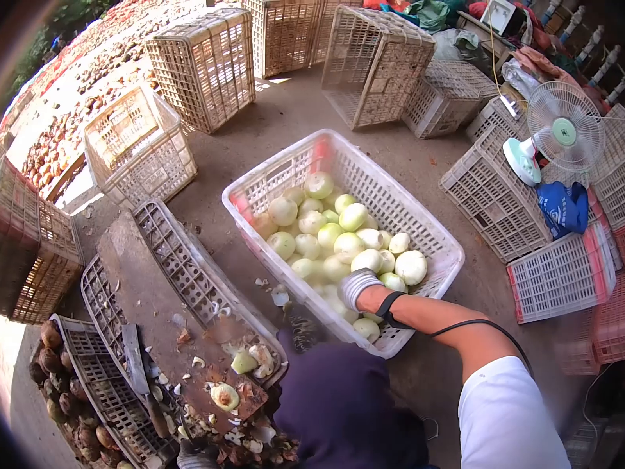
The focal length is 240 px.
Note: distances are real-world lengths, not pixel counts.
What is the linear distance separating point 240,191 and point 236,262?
274 millimetres

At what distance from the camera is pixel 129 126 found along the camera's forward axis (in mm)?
811

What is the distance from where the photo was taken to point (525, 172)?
632 mm

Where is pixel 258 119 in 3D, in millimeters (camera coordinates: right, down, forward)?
(-258, -536, 1011)

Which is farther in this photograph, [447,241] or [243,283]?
[243,283]

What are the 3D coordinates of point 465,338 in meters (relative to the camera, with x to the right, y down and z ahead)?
(0.204, 0.138, 0.254)

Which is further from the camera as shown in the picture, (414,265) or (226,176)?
(226,176)

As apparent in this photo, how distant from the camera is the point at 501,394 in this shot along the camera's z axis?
0.471 feet

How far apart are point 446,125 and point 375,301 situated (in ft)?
3.416

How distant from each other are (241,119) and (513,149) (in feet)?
3.848

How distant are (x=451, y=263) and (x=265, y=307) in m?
0.537

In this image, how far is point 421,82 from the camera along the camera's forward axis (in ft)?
2.794

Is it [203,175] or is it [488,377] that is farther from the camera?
[203,175]

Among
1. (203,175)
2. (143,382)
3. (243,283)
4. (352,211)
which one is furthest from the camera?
(203,175)

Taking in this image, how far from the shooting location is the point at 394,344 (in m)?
0.424

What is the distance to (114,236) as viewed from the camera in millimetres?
438

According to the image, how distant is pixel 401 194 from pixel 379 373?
0.465m

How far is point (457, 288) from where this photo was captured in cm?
79.6

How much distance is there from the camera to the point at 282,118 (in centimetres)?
101.6

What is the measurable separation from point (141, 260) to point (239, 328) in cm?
26.6

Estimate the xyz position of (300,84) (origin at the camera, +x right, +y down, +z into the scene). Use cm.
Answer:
(-8.1, -83.9, 115.3)

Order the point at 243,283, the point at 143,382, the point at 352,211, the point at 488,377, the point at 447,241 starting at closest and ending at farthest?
the point at 488,377 → the point at 143,382 → the point at 447,241 → the point at 352,211 → the point at 243,283

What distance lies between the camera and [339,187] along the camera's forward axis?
28.79 inches
